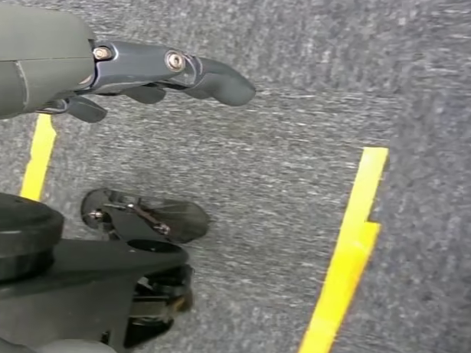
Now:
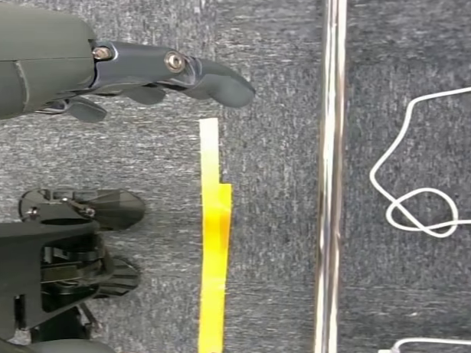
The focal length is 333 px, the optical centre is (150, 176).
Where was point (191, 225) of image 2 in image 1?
[318, 260]
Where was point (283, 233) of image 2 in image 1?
[425, 290]
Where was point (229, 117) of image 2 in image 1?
[401, 149]
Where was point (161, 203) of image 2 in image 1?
[291, 230]
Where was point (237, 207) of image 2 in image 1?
[378, 250]
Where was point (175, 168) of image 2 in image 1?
[320, 195]
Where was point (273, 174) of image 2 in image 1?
[434, 221]
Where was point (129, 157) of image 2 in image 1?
[270, 175]
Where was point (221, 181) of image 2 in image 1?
[369, 218]
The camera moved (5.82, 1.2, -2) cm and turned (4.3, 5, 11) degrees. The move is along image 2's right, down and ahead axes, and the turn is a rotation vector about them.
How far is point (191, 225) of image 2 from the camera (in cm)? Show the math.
Match in image 1: (318, 260)
Lens distortion: small
With the camera's turn undone = (318, 260) rotated by (-4.3, -5, -11) degrees = (301, 253)
Disparity in x = 301 - 191 = 110 px
Pixels from centre = 301 - 150 = 151 px
Depth = (focal length × move right - pixels from centre × move ahead) / disparity = (333 × 5.82 - 151 × (-2)) / 110 = (1938.06 - (-302)) / 110 = 2240.06 / 110 = 20.4 cm
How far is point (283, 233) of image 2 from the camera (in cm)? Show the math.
Match in image 1: (425, 290)
Lens distortion: small
With the camera's turn undone = (425, 290) rotated by (-4.3, -5, -11) degrees = (402, 260)
Disparity in x = 402 - 283 = 119 px
Pixels from centre = 402 - 150 = 252 px
Depth = (focal length × move right - pixels from centre × move ahead) / disparity = (333 × 5.82 - 252 × (-2)) / 119 = (1938.06 - (-504)) / 119 = 2442.06 / 119 = 20.5 cm
